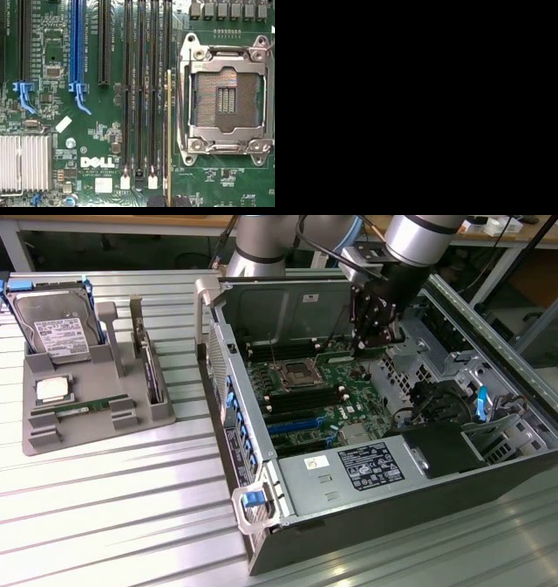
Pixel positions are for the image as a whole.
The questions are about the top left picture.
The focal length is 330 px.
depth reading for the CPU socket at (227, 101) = 260 mm
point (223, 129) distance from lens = 259 mm
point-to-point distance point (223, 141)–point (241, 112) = 27 mm
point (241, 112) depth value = 259 mm
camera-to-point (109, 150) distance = 263 mm
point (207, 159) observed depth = 263 mm
